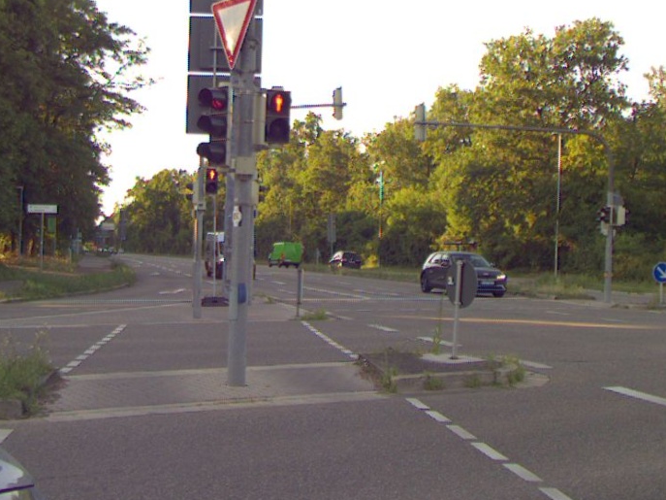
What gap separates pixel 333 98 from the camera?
27590mm

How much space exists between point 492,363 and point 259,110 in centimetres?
395

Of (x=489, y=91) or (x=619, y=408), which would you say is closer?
(x=619, y=408)

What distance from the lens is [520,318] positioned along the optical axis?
66.8 feet

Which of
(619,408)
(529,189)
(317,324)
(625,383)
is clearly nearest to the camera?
(619,408)

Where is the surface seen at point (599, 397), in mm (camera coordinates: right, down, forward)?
(2618, 1406, 9806)

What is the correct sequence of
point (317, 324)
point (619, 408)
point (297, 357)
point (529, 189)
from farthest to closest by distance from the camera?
point (529, 189), point (317, 324), point (297, 357), point (619, 408)

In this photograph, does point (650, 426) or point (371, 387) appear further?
point (371, 387)

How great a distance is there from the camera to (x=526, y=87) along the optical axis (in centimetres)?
7338

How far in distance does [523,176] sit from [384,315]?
56.4 meters

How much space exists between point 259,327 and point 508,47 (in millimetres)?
63007

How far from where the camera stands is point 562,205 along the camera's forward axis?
69.6 metres

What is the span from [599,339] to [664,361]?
9.22ft

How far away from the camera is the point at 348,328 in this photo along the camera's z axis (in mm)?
16706

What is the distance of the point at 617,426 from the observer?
8.29m

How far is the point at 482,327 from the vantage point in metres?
17.8

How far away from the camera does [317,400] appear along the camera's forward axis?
29.3 ft

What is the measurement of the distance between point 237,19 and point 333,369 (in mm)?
3939

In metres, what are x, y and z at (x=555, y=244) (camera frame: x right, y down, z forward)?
(15.95, -0.41, 71.35)

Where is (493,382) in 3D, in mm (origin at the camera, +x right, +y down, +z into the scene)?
(1729, 1374, 10638)

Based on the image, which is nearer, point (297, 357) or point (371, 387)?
point (371, 387)

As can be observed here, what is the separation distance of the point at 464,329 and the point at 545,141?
59425 millimetres

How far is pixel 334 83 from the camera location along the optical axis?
27561mm
